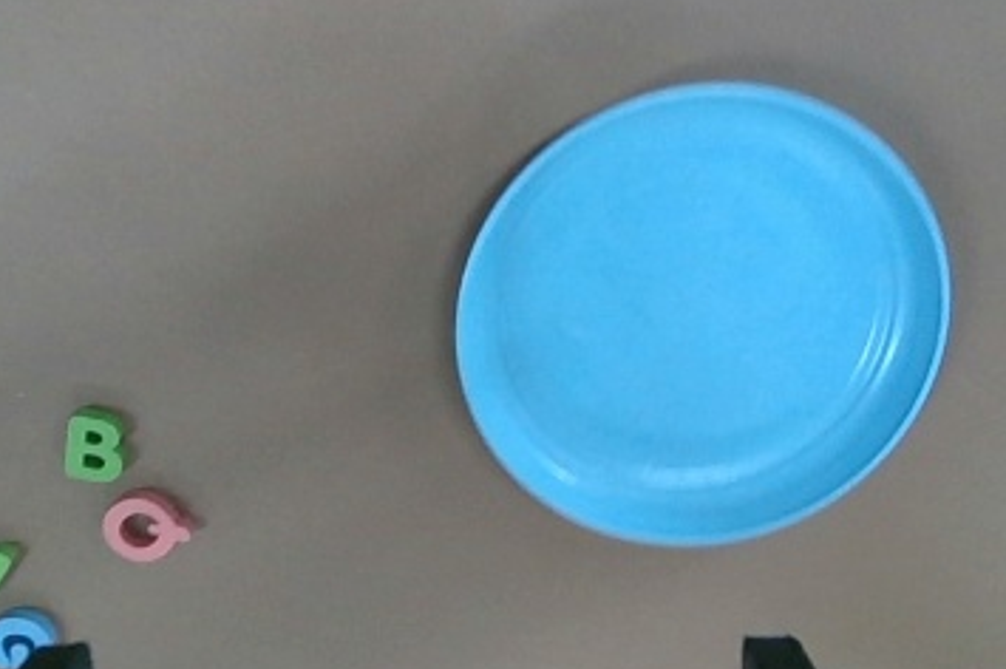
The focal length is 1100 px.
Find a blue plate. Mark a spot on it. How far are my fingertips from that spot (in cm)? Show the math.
Where the fingertips would meet: pixel (419, 659), depth ≈ 16.4 cm
Blue plate: pixel (707, 284), depth ≈ 45.4 cm
Ahead = object depth − fingertip depth = 45.4 − 16.4 = 29.0 cm
Right of the fingertips ≈ 10.0 cm
Down from the fingertips ≈ -4.9 cm
Distance = √(ahead² + right² + down²) = √(29.0² + 10.0² + (-4.9)²) = 31.1 cm
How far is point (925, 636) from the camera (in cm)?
52.0
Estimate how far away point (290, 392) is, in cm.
47.4
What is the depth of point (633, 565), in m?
0.504
